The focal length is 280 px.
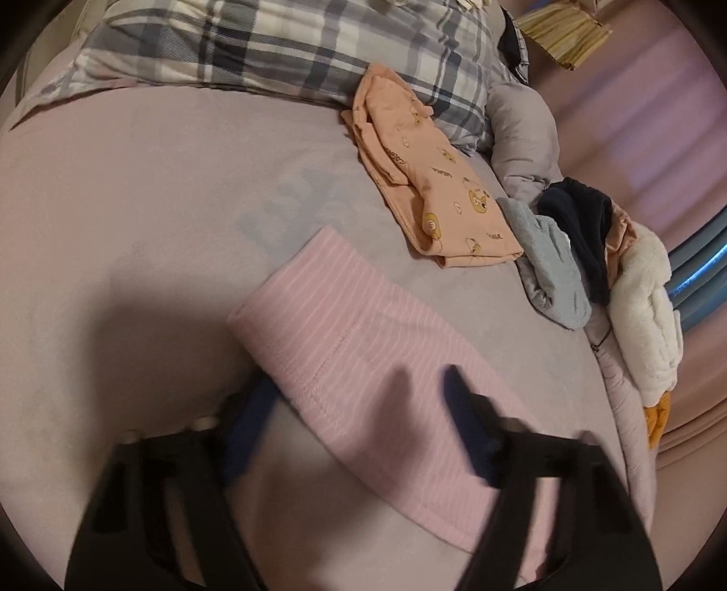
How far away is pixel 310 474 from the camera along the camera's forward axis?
92 mm

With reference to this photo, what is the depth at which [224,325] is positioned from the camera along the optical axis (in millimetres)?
102

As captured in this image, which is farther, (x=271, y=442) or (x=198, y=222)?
(x=198, y=222)

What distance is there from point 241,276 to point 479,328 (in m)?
0.175

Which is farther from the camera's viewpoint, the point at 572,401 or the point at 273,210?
the point at 572,401

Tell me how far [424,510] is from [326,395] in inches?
3.20

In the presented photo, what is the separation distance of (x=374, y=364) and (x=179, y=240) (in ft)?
0.367

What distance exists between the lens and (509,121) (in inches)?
17.79

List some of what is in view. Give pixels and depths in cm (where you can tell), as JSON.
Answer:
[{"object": "dark navy garment", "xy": [577, 217], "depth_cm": 42.0}, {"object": "folded light grey-blue garment", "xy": [549, 267], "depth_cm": 29.7}, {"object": "grey-and-white plaid pillow", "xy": [272, 46]}]

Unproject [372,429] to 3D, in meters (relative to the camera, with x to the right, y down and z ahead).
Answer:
(0.004, 0.061, 0.117)

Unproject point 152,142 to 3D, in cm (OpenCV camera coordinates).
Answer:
(-13.1, -9.6, 11.4)

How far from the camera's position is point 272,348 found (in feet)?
0.360

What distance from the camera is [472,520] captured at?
117 millimetres

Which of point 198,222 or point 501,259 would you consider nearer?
point 198,222

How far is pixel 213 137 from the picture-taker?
0.144 metres

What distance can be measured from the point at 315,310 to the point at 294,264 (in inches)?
1.04

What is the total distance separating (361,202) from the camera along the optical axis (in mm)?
195

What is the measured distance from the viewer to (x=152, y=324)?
84 mm
